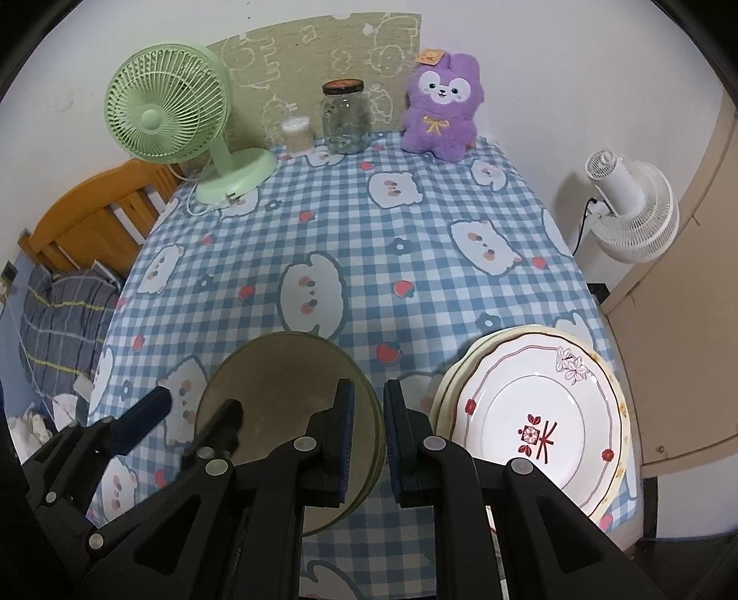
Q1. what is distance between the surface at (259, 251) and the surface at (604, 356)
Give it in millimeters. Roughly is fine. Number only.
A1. 463

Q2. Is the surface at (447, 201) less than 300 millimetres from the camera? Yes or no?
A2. No

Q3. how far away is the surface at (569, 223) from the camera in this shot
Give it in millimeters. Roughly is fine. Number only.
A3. 724

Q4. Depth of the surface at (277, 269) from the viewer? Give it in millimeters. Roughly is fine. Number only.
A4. 338

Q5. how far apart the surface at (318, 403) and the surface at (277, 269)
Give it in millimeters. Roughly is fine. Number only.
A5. 232

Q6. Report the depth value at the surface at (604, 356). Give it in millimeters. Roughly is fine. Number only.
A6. 252

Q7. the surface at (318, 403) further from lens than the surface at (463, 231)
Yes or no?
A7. No

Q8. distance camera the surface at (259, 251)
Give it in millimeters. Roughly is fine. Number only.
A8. 356

